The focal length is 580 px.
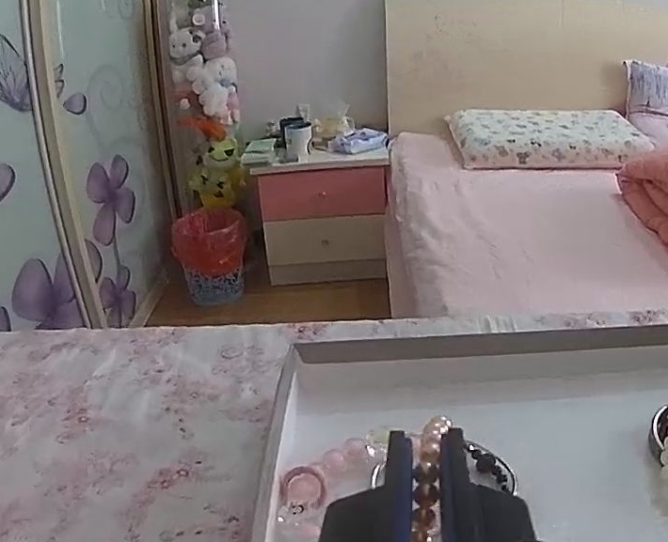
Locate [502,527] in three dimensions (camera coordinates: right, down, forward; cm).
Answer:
(2.6, 4.0, 8.1)

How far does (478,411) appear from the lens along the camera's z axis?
0.317 m

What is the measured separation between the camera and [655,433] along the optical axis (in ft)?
0.874

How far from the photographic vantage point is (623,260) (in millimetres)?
1145

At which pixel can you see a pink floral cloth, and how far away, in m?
(5, 474), 0.297 m

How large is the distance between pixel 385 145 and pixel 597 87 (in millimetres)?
869

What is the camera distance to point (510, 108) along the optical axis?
206.3cm

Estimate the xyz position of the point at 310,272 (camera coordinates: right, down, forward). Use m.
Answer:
(-0.083, 0.006, 2.079)

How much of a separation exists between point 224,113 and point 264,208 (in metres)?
0.388

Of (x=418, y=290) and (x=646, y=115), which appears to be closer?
(x=418, y=290)

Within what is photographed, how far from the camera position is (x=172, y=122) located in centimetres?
218.7

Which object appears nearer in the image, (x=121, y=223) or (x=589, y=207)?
(x=589, y=207)

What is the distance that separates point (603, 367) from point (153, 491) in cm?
27.6

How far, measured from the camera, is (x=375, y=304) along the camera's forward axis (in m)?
1.930

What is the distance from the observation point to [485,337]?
1.101 ft

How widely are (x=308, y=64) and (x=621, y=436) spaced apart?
205.2 cm

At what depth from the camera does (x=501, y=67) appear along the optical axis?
6.591 ft
